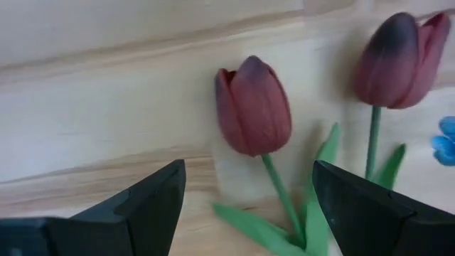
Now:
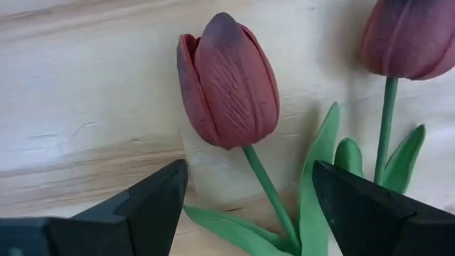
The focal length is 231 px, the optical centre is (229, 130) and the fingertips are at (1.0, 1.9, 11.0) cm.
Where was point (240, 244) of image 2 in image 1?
[255, 238]
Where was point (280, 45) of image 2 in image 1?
[291, 76]
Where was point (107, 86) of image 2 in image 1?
[155, 104]
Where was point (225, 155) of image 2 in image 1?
[247, 162]
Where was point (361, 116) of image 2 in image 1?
[355, 135]
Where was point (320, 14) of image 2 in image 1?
[321, 54]
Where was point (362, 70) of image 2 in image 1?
[354, 98]
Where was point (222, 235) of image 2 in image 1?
[241, 229]
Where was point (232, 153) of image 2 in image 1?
[254, 160]
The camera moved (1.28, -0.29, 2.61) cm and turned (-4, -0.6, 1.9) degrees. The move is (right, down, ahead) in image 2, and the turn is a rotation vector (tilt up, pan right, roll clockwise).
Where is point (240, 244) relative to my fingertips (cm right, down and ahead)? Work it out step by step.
Same point in image 1: (255, 238)
Lens distortion: small
Without the rotation = (255, 238) rotated by (4, 0.6, -1.9) degrees = (260, 218)
Parallax in y = 218 - 244 = -26 px
Pixels from centre = 218 - 130 = 88 px
Depth = (focal length · move down - pixels from centre · move ahead) / parallax = (231 · (-0.29) - 88 · 2.61) / (-26) = (-66.99 - 229.68) / (-26) = -296.67 / (-26) = 11.4 cm
Right of the camera = (x - centre x) · depth / focal length = (240 - 229) · 11.4 / 231 = 0.5 cm
Down from the camera = (y - centre y) · depth / focal length = (244 - 130) · 11.4 / 231 = 5.6 cm
From the fingertips = (right, down, depth) - fingertips = (0.5, 5.6, 11.4) - (1.0, 1.9, 11.0) = (-0.5, 3.7, 0.4) cm
Between the fingers? no
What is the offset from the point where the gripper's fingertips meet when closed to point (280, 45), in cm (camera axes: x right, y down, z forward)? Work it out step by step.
Same point in image 1: (291, 76)
Lens distortion: small
Without the rotation = (291, 76) rotated by (4, 0.6, -1.9) degrees = (293, 56)
Parallax in x = 293 - 280 = 13 px
Pixels from centre = 293 - 229 = 64 px
Depth = (focal length · move right - pixels from centre · move ahead) / parallax = (231 · 1.28 - 64 · 2.61) / 13 = (295.68 - 167.04) / 13 = 128.64 / 13 = 9.9 cm
Right of the camera = (x - centre x) · depth / focal length = (280 - 229) · 9.9 / 231 = 2.2 cm
Down from the camera = (y - centre y) · depth / focal length = (45 - 130) · 9.9 / 231 = -3.6 cm
From the fingertips = (right, down, depth) - fingertips = (2.2, -3.6, 9.9) - (1.0, 1.9, 11.0) = (1.2, -5.5, -1.1) cm
Between the fingers? no
